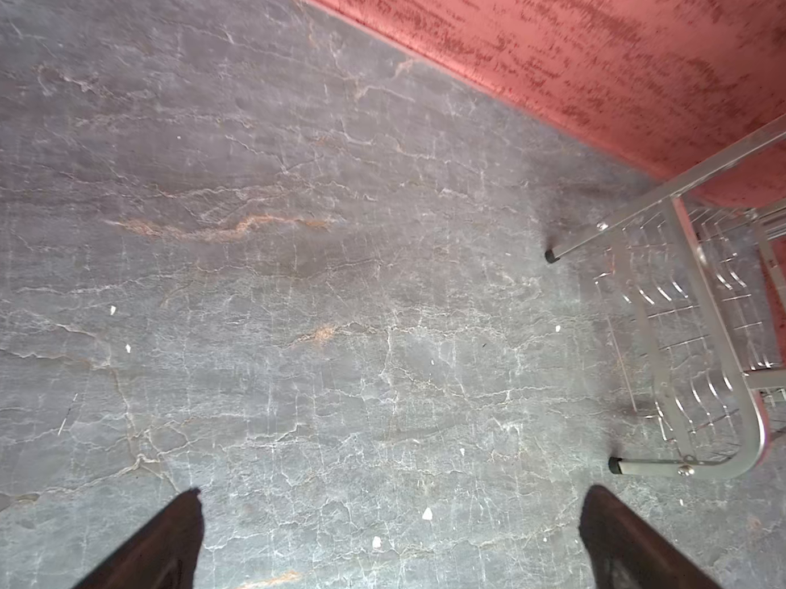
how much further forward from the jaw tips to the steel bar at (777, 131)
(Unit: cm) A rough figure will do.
23
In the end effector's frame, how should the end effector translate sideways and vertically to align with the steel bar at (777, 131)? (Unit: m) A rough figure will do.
0.27 to the right, then 0.06 up
